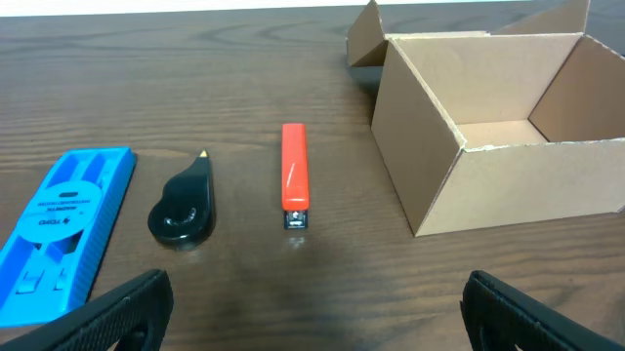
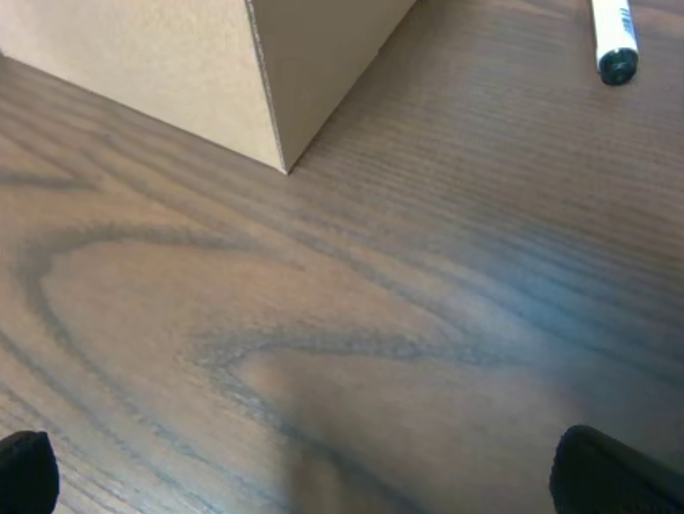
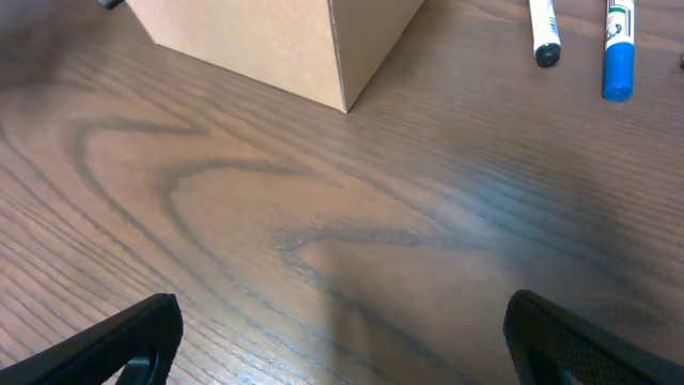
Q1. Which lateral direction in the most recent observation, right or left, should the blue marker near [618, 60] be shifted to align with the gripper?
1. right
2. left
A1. 2

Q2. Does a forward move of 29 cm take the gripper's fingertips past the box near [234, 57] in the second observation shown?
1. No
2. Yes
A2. 2

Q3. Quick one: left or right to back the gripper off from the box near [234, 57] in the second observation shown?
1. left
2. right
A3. 2

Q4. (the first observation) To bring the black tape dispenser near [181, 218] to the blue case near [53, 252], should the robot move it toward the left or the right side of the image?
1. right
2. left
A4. 2

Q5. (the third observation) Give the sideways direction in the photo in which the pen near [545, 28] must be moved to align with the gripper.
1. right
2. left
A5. 2

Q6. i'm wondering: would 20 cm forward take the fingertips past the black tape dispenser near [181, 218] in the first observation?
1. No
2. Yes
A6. 2

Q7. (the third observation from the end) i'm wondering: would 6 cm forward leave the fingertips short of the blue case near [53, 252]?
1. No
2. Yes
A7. 2

